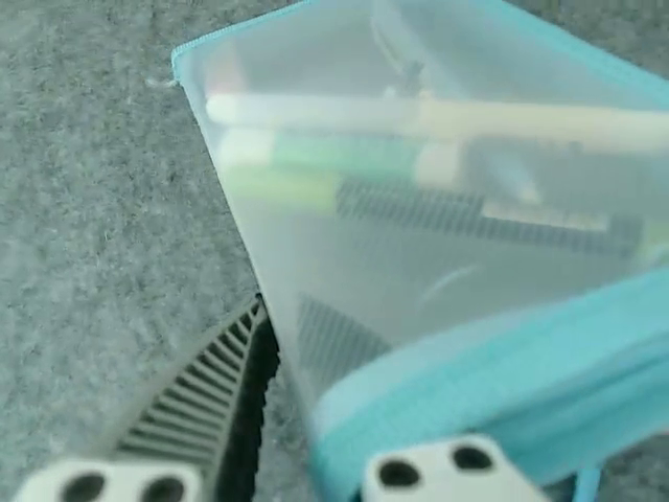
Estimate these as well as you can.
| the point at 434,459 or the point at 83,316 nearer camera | the point at 434,459 |
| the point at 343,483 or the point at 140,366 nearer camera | the point at 343,483 |
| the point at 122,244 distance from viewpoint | 204 millimeters |
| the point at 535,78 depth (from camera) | 190 millimeters |
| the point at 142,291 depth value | 202 millimeters |
